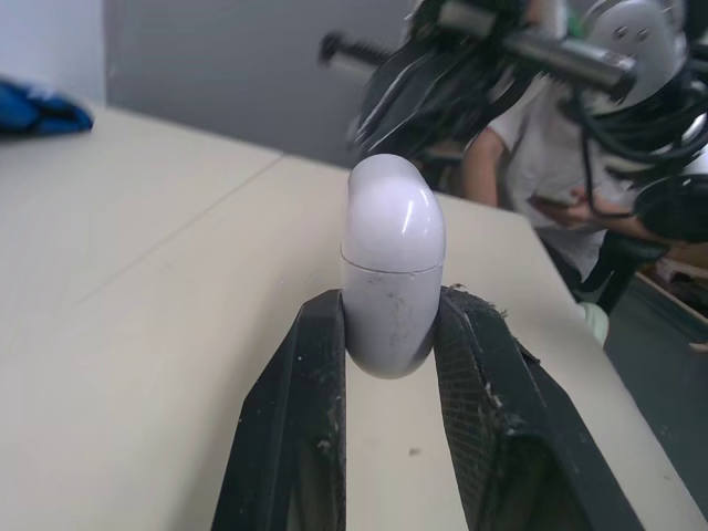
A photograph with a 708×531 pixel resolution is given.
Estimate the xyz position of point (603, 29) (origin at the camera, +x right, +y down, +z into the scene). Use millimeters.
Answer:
(130, -122, 221)

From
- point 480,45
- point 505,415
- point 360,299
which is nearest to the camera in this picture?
point 505,415

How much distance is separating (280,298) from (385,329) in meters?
0.238

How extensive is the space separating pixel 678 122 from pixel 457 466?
261 mm

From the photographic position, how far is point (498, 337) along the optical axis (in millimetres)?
72

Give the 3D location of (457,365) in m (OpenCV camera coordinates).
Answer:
(0.017, 0.017, 0.071)

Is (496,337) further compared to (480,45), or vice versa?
(480,45)

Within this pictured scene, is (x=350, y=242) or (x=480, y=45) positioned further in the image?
(x=480, y=45)

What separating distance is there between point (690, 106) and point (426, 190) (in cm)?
23.9

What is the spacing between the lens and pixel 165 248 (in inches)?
13.74

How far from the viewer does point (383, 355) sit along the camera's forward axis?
0.085 m

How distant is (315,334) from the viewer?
2.92 inches

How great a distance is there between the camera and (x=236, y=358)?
24.9 centimetres

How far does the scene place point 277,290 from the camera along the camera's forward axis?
12.64 inches

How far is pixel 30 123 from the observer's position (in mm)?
448

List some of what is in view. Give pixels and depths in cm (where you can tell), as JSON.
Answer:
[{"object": "case", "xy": [389, 264], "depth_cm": 7.7}, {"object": "person", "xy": [520, 166]}]

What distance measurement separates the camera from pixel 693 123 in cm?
24.2
